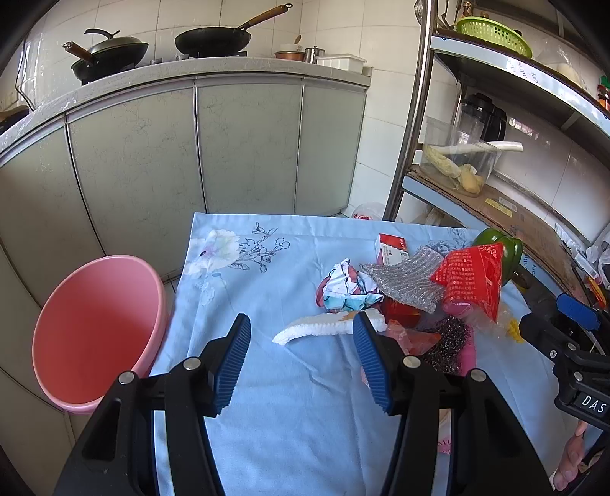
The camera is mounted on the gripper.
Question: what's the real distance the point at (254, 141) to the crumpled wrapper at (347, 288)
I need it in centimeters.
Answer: Around 70.1 centimeters.

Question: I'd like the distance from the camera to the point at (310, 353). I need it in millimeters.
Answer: Around 205 millimeters.

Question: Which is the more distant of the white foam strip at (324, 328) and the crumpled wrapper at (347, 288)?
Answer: The crumpled wrapper.

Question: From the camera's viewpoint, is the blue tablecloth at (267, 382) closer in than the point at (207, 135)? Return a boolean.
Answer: True

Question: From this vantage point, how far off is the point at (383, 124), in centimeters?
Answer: Around 93.7 centimeters.

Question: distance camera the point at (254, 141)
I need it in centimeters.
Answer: Around 74.7 centimeters.

